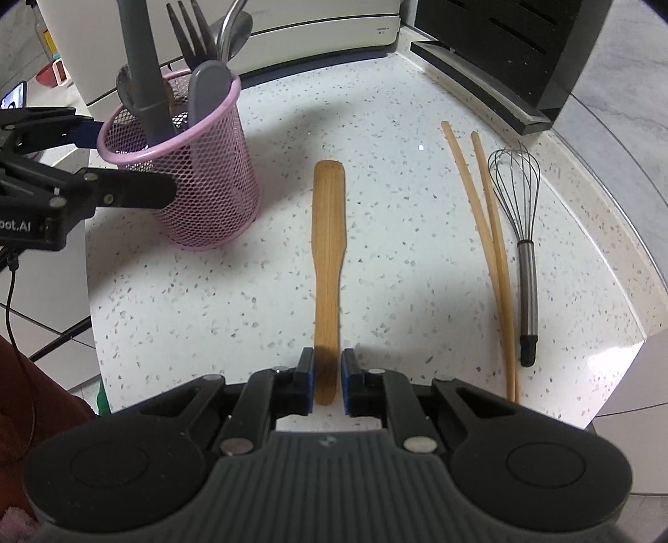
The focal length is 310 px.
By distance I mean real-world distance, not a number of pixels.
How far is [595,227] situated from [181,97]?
0.347 m

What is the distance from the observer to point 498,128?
0.266 metres

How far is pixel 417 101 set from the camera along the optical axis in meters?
0.286

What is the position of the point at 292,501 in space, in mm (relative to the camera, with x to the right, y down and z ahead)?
(-6, 33, 38)

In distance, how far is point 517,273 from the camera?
20.3 centimetres

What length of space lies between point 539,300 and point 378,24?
35.5cm

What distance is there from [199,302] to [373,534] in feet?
0.621

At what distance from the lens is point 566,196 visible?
0.745 ft

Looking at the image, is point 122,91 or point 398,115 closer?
point 122,91

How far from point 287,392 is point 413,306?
0.396 feet

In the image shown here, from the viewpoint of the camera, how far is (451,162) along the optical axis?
0.248 metres

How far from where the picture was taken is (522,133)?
0.207m

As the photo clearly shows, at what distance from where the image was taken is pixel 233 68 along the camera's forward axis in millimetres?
273

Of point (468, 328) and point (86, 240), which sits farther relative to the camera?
point (86, 240)

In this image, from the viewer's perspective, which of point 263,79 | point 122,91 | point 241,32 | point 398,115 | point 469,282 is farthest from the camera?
point 263,79

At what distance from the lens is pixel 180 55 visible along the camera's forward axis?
22.6 centimetres

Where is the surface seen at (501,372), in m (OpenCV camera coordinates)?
(0.110, 0.059, 0.173)

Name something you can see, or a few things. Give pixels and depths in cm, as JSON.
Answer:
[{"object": "fork", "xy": [190, 31], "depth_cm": 11.4}, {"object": "speckled white counter", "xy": [375, 125], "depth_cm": 26.6}]
